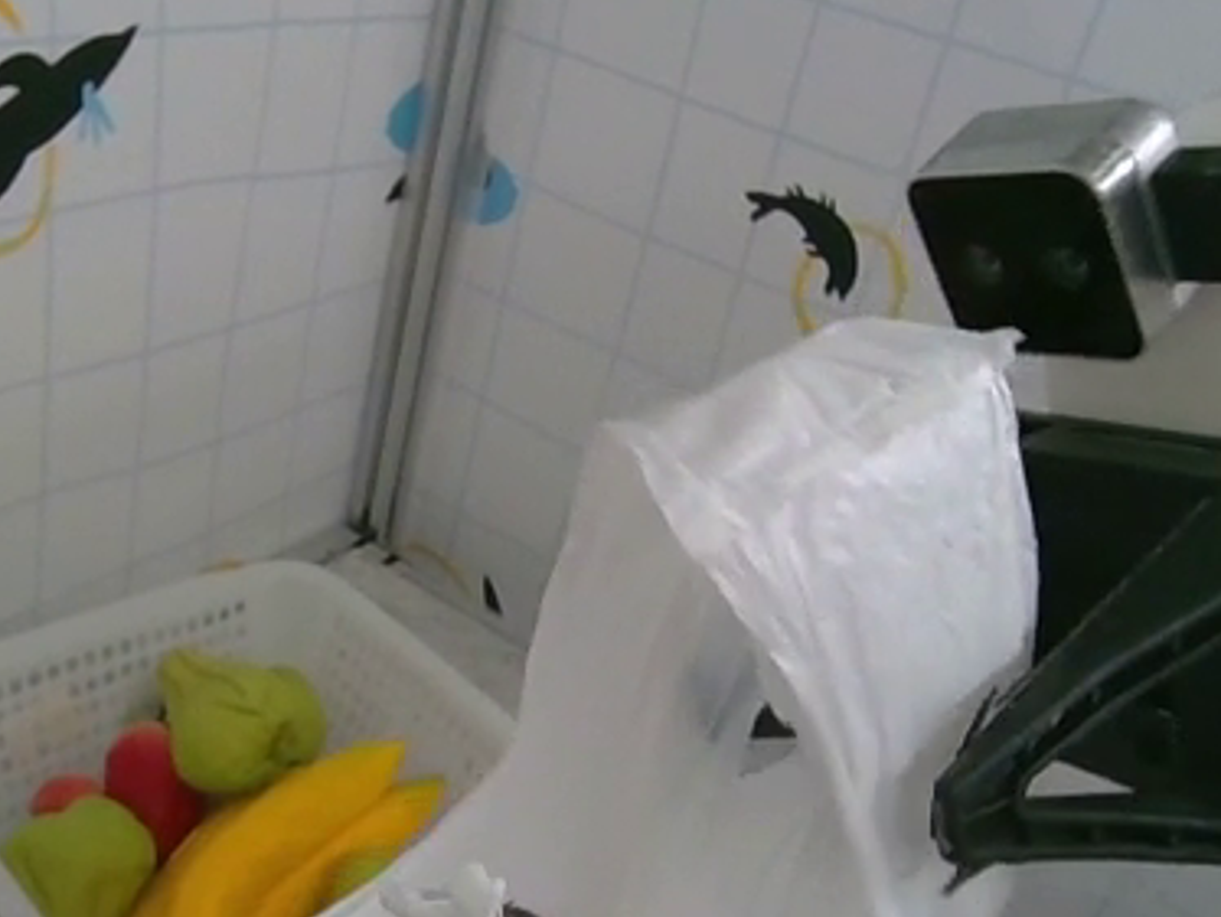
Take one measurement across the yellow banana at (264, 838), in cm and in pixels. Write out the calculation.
True size ~ 4.3 cm
Opposite edges: (230, 806), (294, 866)
Size in the image = sqrt((294 - 230)**2 + (866 - 806)**2) = 88 px
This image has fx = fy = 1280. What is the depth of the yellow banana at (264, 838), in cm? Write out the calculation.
Depth = focal length * true size / size in the image = 1280 * 4.3 / 88 = 62.5 cm
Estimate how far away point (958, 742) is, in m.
0.20
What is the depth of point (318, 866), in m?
0.62
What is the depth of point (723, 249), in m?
0.79
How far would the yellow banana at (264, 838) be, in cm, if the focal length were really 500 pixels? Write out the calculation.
Depth = focal length * true size / size in the image = 500 * 4.3 / 88 = 24.4 cm
